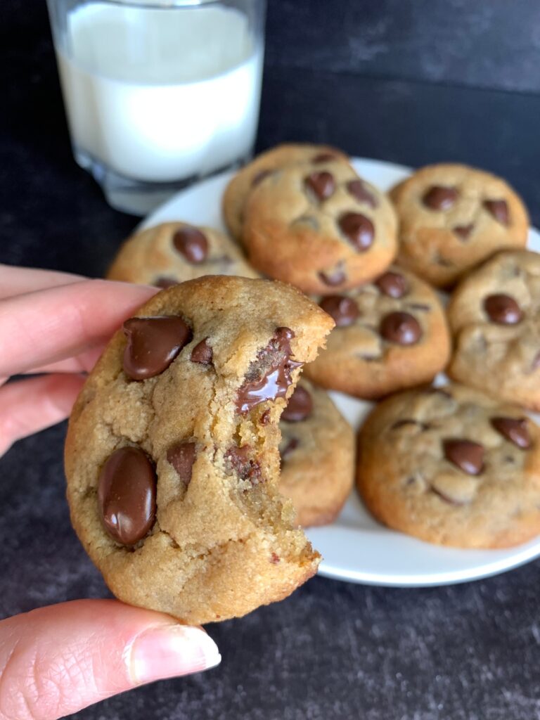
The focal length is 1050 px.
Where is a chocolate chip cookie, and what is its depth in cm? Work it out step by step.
Position in the image: (195, 448)
Edges: (169, 612), (221, 275)
Apparent size = sqrt((221 - 169)**2 + (612 - 275)**2) = 341 px
Physical size ~ 5.8 cm
Depth = focal length * physical size / apparent size = 1050 * 5.8 / 341 = 17.9 cm
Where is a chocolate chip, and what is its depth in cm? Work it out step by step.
Position in the image: (127, 496)
Edges: (126, 544), (127, 447)
Apparent size = sqrt((127 - 126)**2 + (544 - 447)**2) = 97 px
Physical size ~ 1.7 cm
Depth = focal length * physical size / apparent size = 1050 * 1.7 / 97 = 18.4 cm
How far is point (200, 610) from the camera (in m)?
0.178
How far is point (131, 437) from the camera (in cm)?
18.7
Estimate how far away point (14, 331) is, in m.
0.213
